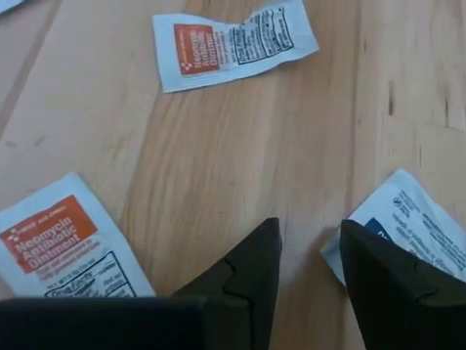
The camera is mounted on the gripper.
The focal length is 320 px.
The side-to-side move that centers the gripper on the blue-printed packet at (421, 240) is 38 mm right.
